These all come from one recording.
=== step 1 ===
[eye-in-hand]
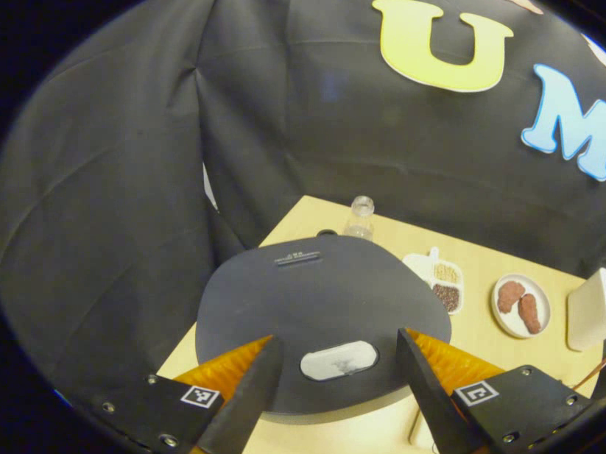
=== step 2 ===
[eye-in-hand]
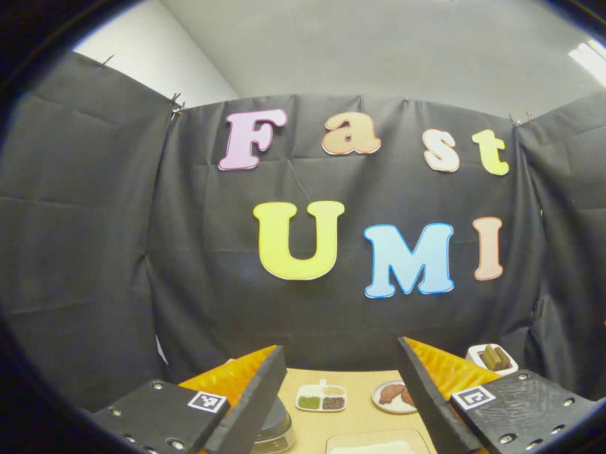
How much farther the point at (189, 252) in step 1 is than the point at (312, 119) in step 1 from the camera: 22.5 cm.
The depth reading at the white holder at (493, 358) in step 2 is 43.3 cm.
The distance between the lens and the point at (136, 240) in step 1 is 64.5 cm.
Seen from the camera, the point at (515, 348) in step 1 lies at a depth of 30.0 cm.
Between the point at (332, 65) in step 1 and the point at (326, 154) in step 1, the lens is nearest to the point at (332, 65) in step 1.
